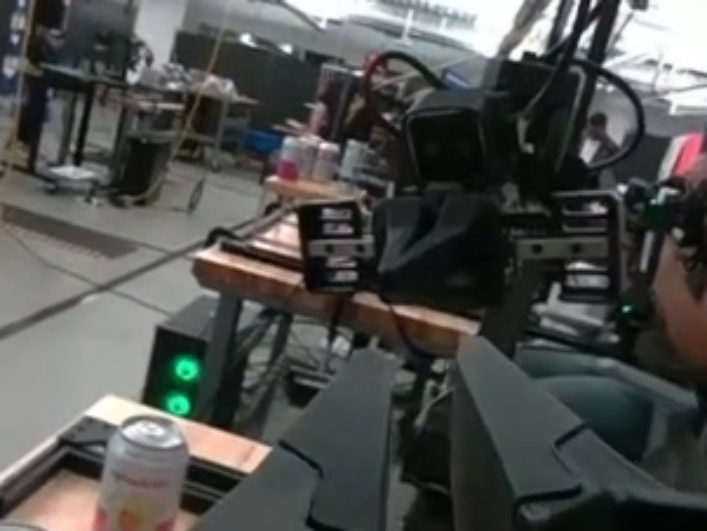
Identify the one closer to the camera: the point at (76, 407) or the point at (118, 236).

the point at (76, 407)

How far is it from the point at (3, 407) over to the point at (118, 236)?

2.65 meters

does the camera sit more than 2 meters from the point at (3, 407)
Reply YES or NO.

YES

